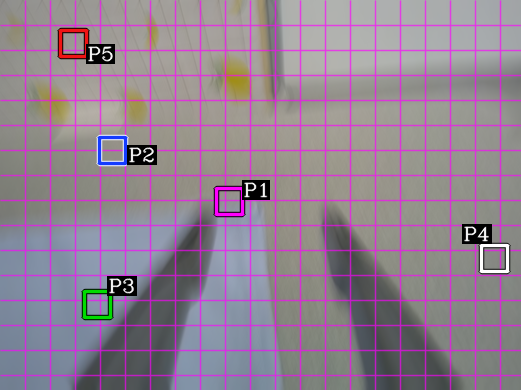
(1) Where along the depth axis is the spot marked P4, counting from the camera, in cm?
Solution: It's about 17.5 cm away.
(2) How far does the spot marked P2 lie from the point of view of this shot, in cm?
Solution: It's roughly 30.4 cm from the lens.
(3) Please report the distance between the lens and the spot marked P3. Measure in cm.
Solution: Roughly 17.0 cm.
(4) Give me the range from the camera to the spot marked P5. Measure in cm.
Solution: About 70.7 cm from the camera.
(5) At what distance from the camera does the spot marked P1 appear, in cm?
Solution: 22.3 cm from the camera.
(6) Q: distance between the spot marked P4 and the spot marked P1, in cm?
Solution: Best guess: 19.1 cm.
